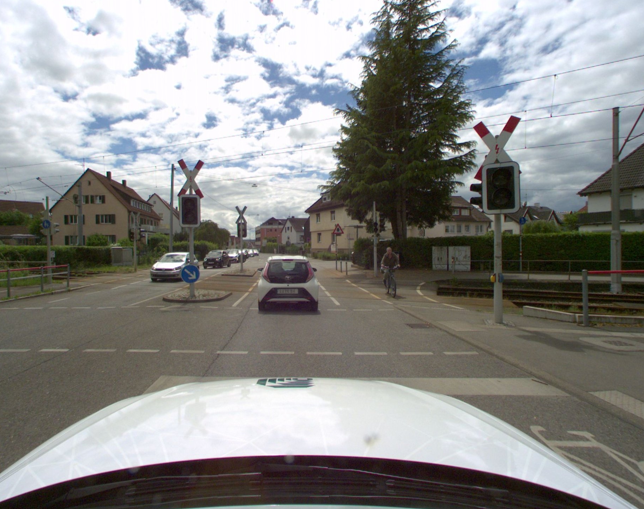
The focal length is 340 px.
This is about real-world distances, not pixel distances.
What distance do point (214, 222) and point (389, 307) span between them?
59528 millimetres

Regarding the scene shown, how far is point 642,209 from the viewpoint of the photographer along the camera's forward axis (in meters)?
28.4

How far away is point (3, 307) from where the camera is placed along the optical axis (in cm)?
882

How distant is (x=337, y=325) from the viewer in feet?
24.0

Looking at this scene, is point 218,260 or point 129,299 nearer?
point 129,299

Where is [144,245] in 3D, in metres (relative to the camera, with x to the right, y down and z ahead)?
(-25.06, -1.18, 45.07)

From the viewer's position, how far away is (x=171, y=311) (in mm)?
8331

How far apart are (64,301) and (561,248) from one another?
74.1ft

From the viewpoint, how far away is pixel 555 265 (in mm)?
19616

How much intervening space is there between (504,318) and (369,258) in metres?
14.8

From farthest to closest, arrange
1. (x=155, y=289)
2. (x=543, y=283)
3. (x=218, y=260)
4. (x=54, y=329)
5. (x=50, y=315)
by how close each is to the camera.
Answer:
(x=218, y=260)
(x=543, y=283)
(x=155, y=289)
(x=50, y=315)
(x=54, y=329)

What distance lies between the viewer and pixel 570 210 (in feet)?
231

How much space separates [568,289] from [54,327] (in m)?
18.7

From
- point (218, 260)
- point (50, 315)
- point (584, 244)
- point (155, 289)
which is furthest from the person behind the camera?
point (218, 260)

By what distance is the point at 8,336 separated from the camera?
19.1ft

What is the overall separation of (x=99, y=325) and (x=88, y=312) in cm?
217

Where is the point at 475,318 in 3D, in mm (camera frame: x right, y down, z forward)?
(3310, 1383, 8116)

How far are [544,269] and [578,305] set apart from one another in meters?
9.93

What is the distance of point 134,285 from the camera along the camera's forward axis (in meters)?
15.0

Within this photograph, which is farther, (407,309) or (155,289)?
(155,289)

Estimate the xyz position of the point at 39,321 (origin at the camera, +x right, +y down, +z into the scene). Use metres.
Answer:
(-6.47, 1.52, 7.08)

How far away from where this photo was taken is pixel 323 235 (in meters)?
49.1
